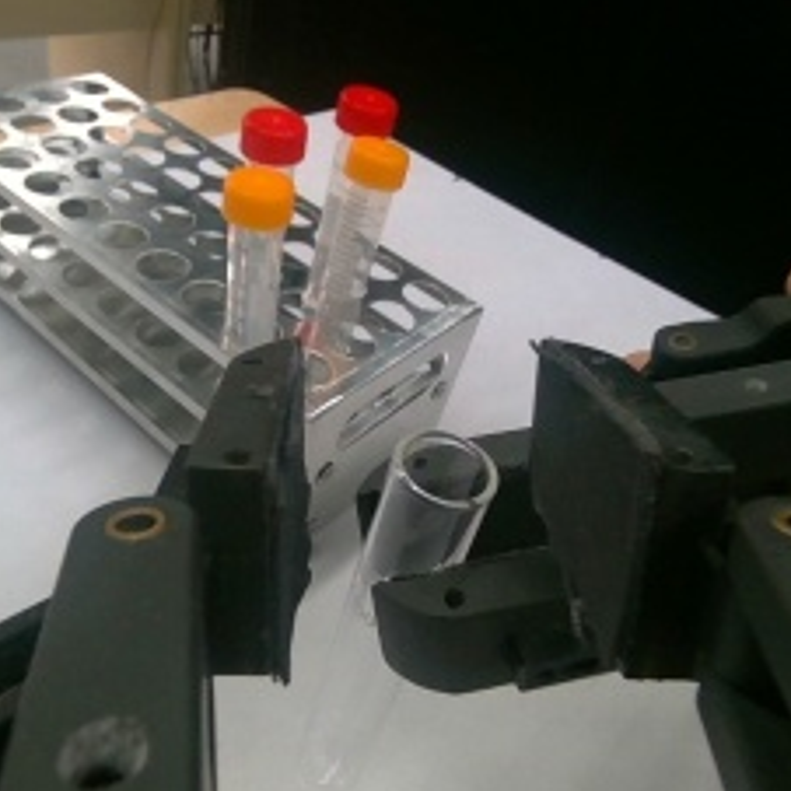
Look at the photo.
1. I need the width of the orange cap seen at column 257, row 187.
0.019 m
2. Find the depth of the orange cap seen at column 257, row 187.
0.215 m
